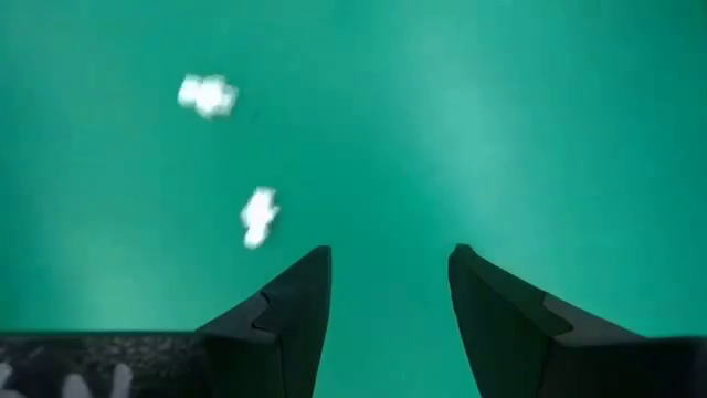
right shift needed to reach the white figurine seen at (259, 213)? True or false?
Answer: False.
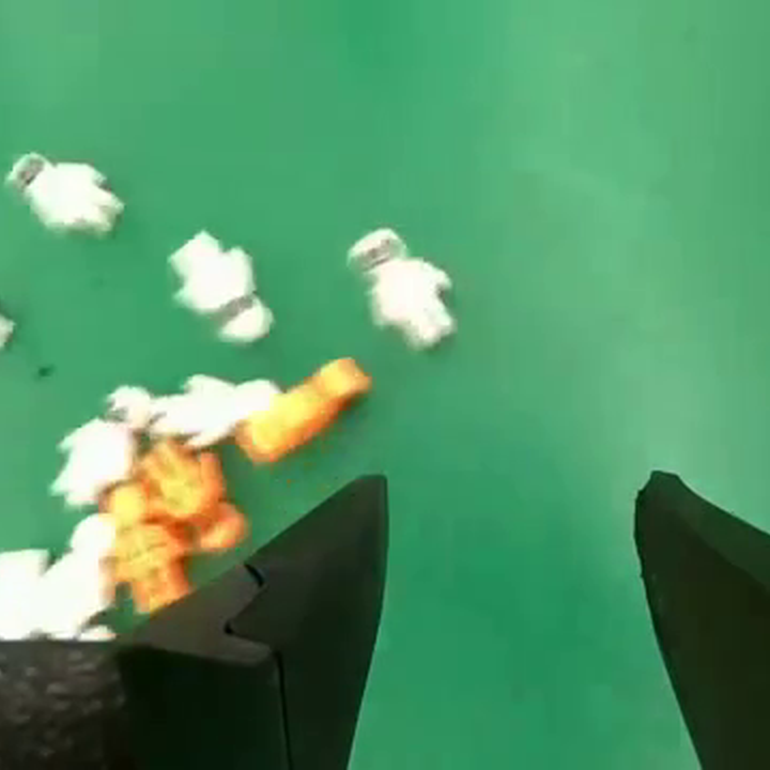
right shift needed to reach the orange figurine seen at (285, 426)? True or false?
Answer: False.
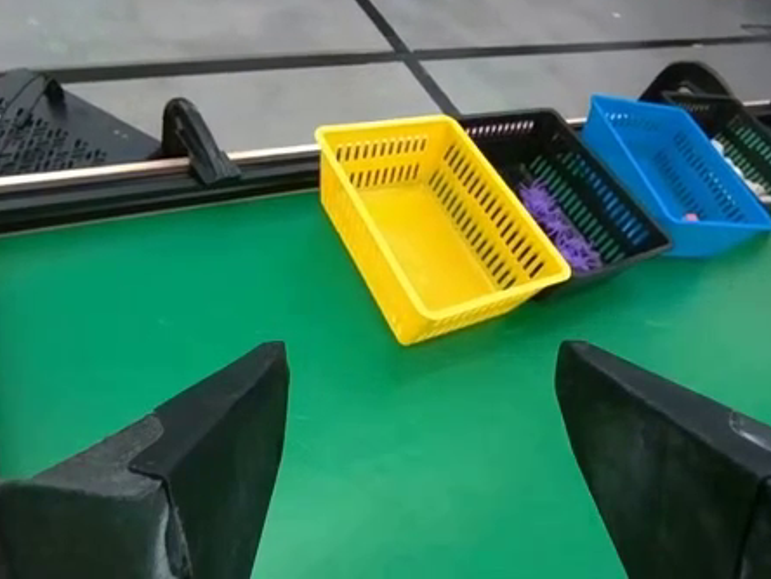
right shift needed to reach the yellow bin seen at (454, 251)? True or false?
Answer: True.
